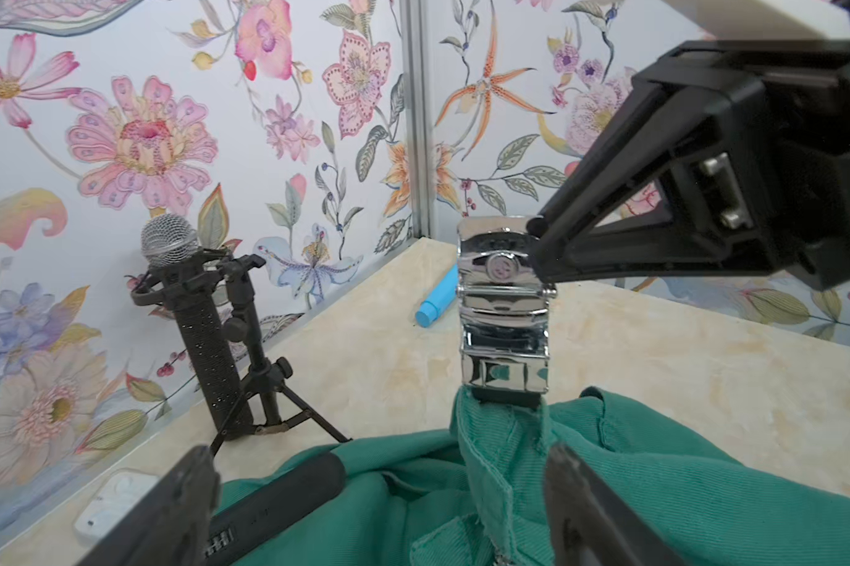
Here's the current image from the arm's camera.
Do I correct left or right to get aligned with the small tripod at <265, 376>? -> left
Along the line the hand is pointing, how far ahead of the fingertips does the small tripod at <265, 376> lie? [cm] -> 24.4
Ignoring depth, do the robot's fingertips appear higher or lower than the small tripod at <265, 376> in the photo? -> lower
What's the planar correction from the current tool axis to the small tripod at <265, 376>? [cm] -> 11.3 left and 21.2 down
